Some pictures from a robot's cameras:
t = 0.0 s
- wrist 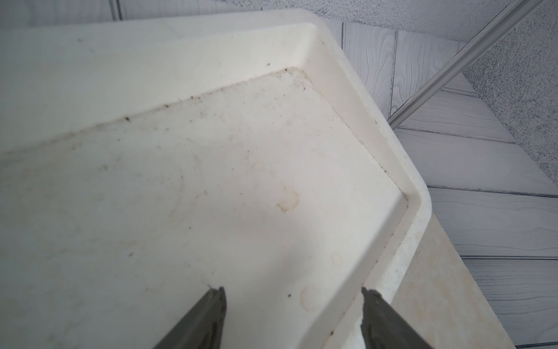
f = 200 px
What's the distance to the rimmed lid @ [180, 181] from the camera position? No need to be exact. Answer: It's roughly 12 centimetres from the lens.
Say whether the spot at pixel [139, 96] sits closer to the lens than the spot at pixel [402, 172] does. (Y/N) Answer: Y
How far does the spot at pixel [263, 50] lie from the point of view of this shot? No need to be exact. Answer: Maybe 16 centimetres.
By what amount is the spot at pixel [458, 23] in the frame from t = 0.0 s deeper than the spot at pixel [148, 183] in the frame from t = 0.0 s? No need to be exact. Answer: About 27 centimetres further away.
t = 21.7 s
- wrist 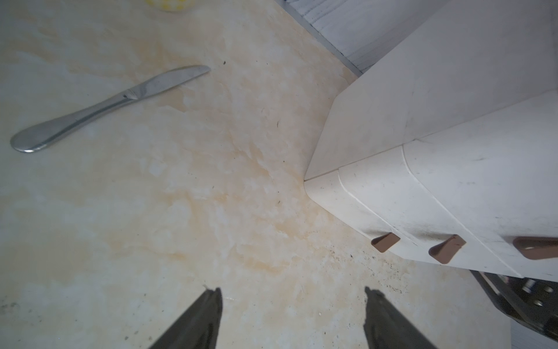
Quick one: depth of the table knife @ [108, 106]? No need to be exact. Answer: That's 20 centimetres.
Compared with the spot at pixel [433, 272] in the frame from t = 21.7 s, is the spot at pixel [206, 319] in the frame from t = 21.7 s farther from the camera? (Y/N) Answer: N
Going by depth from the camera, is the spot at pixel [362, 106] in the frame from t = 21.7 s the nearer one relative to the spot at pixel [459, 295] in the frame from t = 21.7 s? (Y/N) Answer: Y
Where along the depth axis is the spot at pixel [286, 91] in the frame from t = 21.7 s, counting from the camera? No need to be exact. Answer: 31 centimetres, roughly.
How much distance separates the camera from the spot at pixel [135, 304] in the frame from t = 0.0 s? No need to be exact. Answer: The depth is 9 centimetres.
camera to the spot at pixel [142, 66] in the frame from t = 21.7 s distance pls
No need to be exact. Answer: Roughly 22 centimetres.
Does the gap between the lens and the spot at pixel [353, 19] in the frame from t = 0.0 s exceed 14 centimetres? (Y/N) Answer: Y
